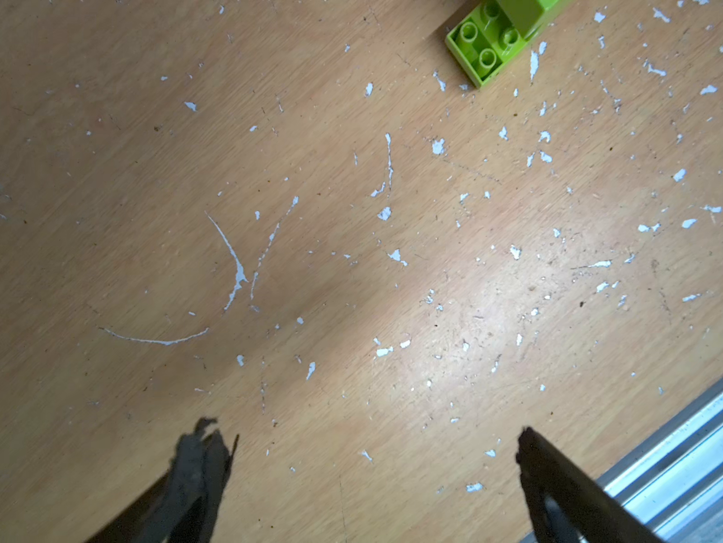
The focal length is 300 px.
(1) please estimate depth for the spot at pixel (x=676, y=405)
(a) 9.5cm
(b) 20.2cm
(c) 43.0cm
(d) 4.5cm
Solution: (b)
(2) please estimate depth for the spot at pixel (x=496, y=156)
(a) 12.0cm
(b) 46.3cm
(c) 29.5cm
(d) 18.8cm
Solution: (d)
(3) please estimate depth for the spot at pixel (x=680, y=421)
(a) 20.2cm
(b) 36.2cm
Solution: (a)
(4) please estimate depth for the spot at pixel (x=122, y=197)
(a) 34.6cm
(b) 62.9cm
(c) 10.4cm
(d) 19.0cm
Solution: (d)
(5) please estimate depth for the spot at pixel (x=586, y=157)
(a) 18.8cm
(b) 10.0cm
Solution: (a)
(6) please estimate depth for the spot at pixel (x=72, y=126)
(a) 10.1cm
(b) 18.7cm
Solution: (b)
